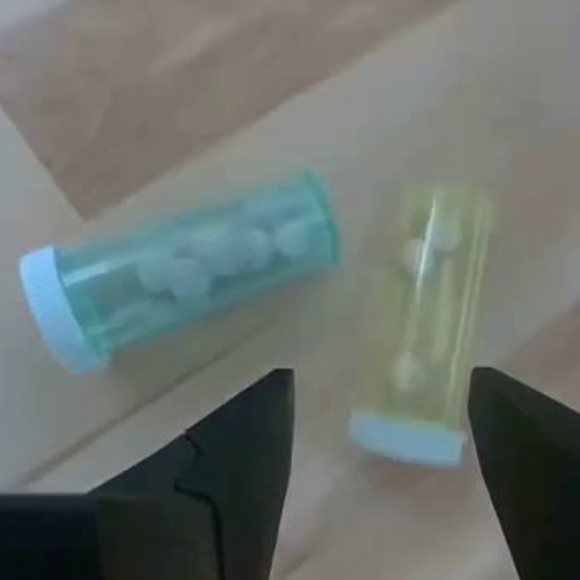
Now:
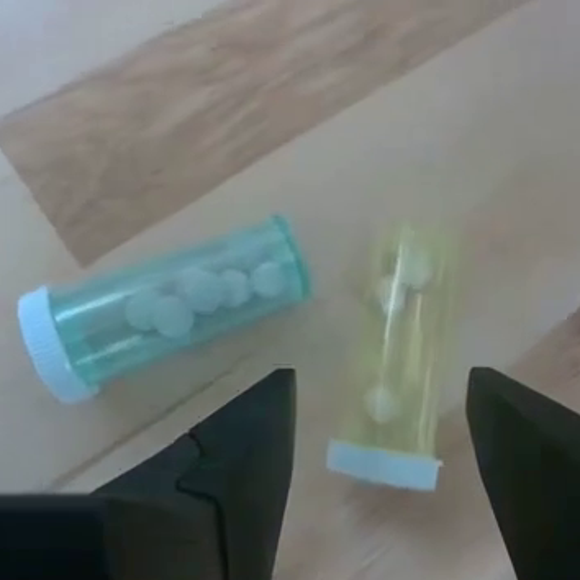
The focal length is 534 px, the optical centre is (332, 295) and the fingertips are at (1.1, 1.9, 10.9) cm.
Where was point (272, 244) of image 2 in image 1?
[300, 204]
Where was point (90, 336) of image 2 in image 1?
[102, 301]
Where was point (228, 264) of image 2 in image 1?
[250, 224]
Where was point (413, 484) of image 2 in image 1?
[437, 457]
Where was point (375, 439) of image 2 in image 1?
[400, 409]
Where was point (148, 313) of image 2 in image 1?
[163, 276]
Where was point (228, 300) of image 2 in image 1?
[250, 262]
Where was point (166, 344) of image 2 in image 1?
[183, 310]
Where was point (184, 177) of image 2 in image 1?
[195, 123]
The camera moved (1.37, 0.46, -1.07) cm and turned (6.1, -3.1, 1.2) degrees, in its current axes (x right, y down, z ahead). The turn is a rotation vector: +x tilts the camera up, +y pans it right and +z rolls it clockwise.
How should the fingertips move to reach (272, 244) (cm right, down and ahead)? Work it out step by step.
Same point in image 1: (300, 204)
Lens distortion: small
Without the rotation = (300, 204) rotated by (-6.1, 3.1, -1.2) degrees = (328, 262)
Shift in x = 328 - 272 = 56 px
Pixels from centre = 328 - 332 = -4 px
Depth = (focal length · move right - pixels from centre · move ahead) / shift = (534 · 1.37 - (-4) · (-1.07)) / 56 = (731.58 - 4.28) / 56 = 727.3 / 56 = 13.0 cm
Right of the camera = (x - centre x) · depth / focal length = (272 - 332) · 13.0 / 534 = -1.5 cm
Down from the camera = (y - centre y) · depth / focal length = (244 - 295) · 13.0 / 534 = -1.2 cm
From the fingertips = (right, down, depth) - fingertips = (-1.5, -1.2, 13.0) - (1.1, 1.9, 10.9) = (-2.6, -3.1, 2.1) cm
Is that point where the fingertips would close? no
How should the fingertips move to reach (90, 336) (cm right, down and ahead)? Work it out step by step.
Same point in image 1: (102, 301)
Lens distortion: small
Without the rotation = (102, 301) rotated by (-6.1, 3.1, -1.2) degrees = (135, 362)
Shift in x = 135 - 90 = 45 px
Pixels from centre = 135 - 332 = -197 px
Depth = (focal length · move right - pixels from centre · move ahead) / shift = (534 · 1.37 - (-197) · (-1.07)) / 45 = (731.58 - 210.79) / 45 = 520.79 / 45 = 11.6 cm
Right of the camera = (x - centre x) · depth / focal length = (90 - 332) · 11.6 / 534 = -5.3 cm
Down from the camera = (y - centre y) · depth / focal length = (336 - 295) · 11.6 / 534 = 0.9 cm
From the fingertips = (right, down, depth) - fingertips = (-5.3, 0.9, 11.6) - (1.1, 1.9, 10.9) = (-6.4, -1.0, 0.7) cm
Is that point where the fingertips would close? no
